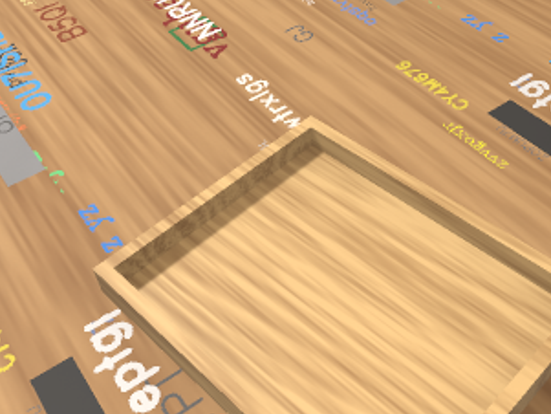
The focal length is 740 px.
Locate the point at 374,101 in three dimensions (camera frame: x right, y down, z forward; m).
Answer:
(0.041, -0.044, 0.302)

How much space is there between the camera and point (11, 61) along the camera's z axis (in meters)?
0.344

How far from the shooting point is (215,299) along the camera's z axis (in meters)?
0.238

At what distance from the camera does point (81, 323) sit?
0.241 meters

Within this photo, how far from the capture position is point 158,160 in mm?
290

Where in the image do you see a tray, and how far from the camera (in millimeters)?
(352, 321), 228 millimeters

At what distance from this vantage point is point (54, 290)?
25.1 centimetres

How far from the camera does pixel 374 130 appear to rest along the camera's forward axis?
0.951 feet

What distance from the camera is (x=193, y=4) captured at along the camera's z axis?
1.197 feet

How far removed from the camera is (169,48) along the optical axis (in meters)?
0.341

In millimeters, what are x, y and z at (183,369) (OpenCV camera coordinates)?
(-27, 48, 224)
